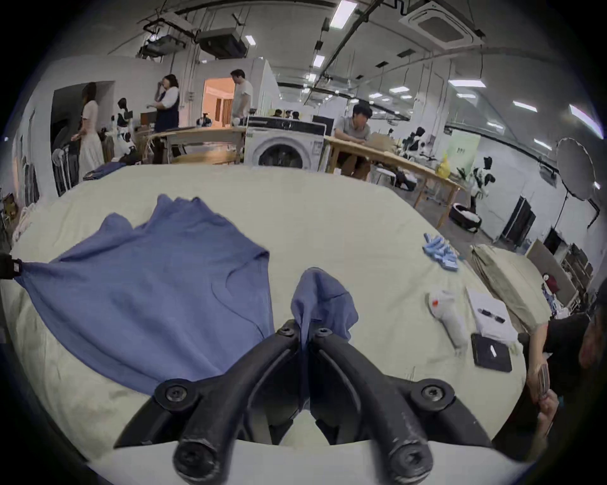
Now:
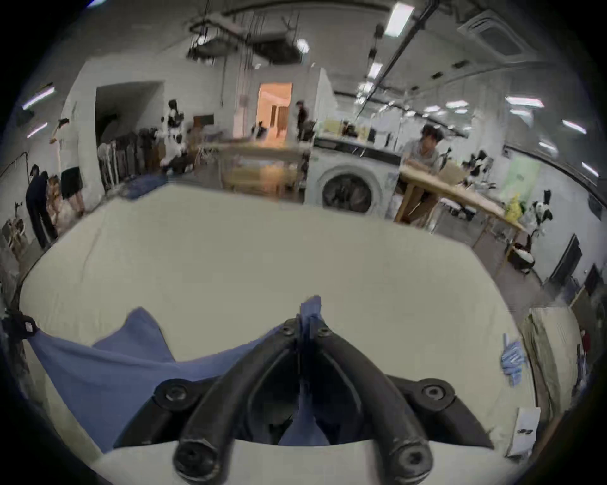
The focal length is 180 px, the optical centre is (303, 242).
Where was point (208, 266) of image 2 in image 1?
[164, 195]
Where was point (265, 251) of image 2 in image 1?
[206, 185]
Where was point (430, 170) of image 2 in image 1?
[361, 141]
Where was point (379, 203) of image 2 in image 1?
[309, 167]
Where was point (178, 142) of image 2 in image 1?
[127, 140]
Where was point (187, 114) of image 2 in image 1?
[135, 112]
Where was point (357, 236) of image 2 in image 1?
[278, 177]
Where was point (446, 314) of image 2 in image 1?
[351, 212]
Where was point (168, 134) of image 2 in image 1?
[118, 133]
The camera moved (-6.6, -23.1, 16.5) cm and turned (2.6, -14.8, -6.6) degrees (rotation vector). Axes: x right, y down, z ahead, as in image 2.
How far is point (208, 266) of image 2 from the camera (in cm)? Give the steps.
Match in image 1: (164, 195)
Lens distortion: too large to triangulate
Estimated depth ≈ 40.1 cm
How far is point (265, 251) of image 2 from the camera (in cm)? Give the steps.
Match in image 1: (206, 185)
Lens distortion: too large to triangulate
Estimated depth ≈ 47.5 cm
